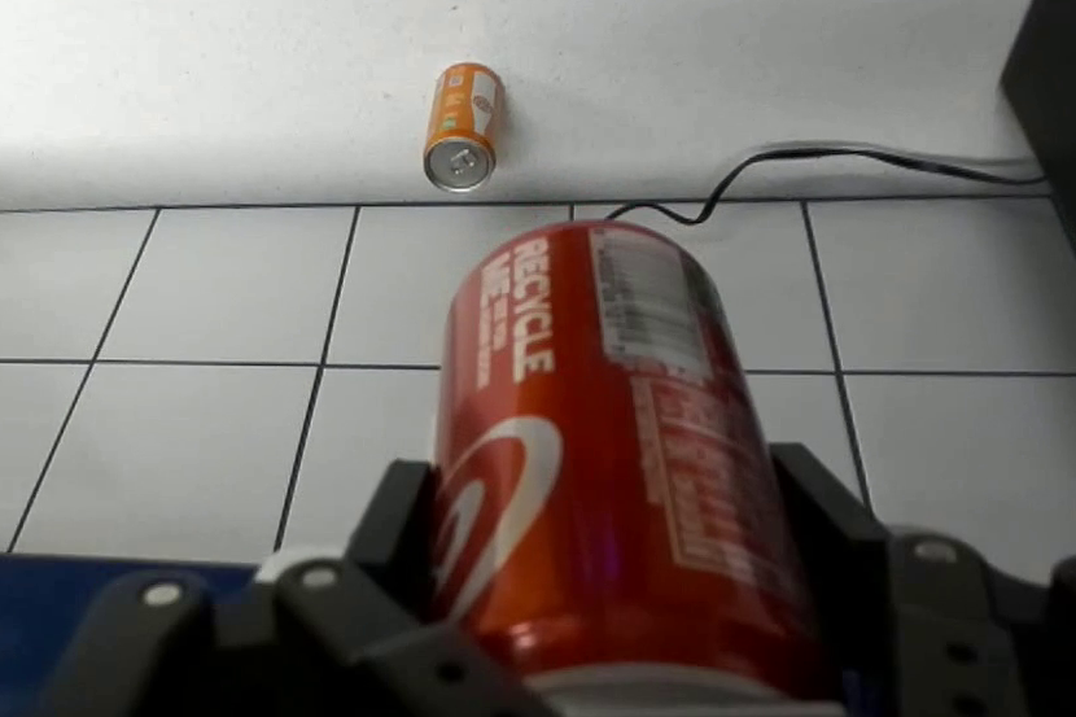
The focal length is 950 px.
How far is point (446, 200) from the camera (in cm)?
89.5
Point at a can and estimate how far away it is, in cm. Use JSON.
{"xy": [462, 158], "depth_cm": 73.6}
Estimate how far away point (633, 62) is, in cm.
76.2
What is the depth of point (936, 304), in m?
0.755
